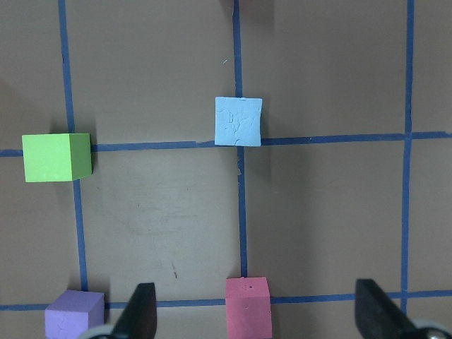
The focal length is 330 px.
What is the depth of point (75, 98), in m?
0.462
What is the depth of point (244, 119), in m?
0.407
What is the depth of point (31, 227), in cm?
48.2
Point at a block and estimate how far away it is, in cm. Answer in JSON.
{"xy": [237, 114], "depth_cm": 40.6}
